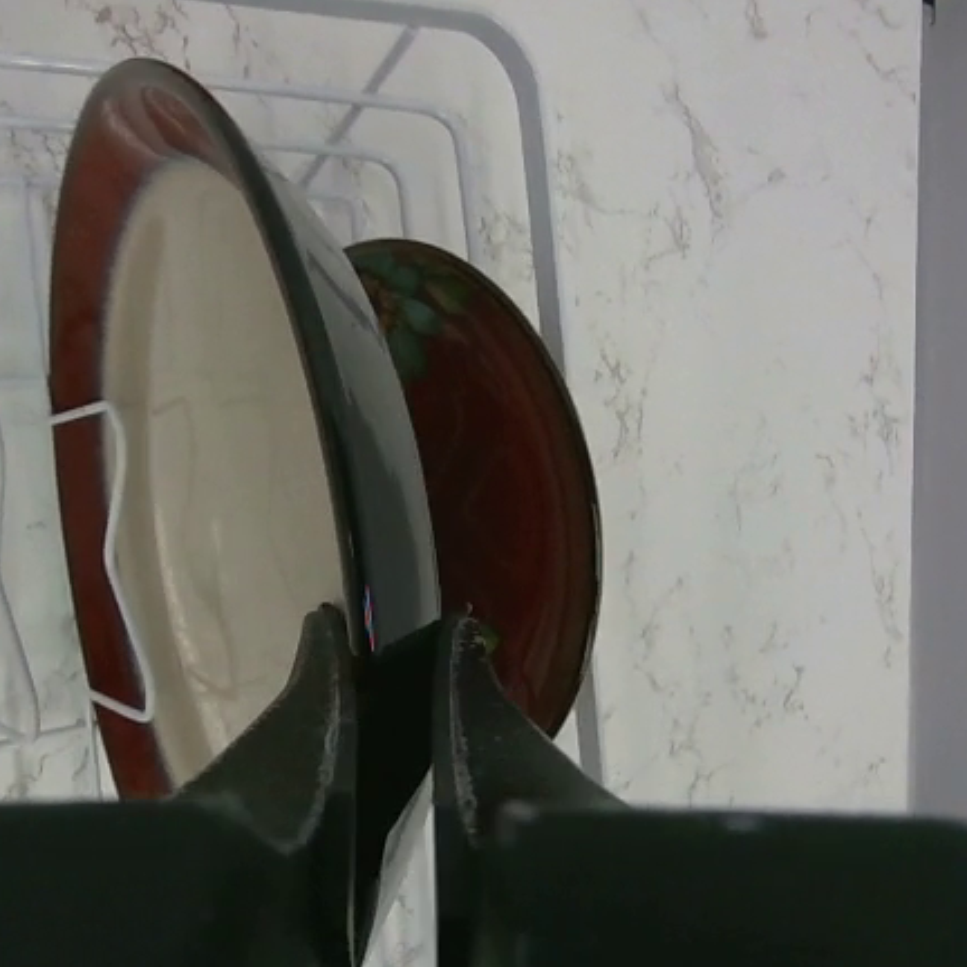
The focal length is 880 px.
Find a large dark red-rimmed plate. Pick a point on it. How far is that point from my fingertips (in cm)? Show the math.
Where the fingertips would meet: pixel (398, 637), depth ≈ 14.9 cm
Large dark red-rimmed plate: pixel (491, 406), depth ≈ 21.2 cm
Ahead = object depth - fingertip depth = 21.2 - 14.9 = 6.3 cm
Right of the fingertips ≈ 2.2 cm
Down from the fingertips ≈ -4.7 cm
Distance = √(ahead² + right² + down²) = √(6.3² + 2.2² + (-4.7)²) = 8.2 cm
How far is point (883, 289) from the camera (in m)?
0.477
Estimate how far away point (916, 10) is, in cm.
49.0
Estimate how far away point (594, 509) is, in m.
0.200
